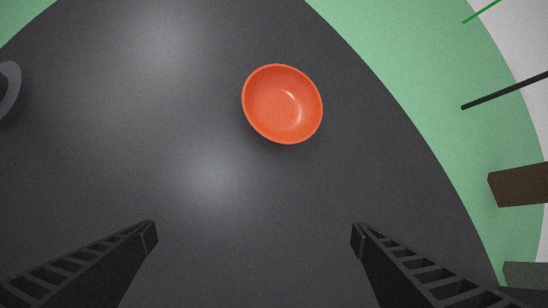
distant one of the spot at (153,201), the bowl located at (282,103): The bowl located at (282,103).
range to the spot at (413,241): 0.357 m.
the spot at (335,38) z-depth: 0.378 m.
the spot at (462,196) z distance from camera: 1.531 m.
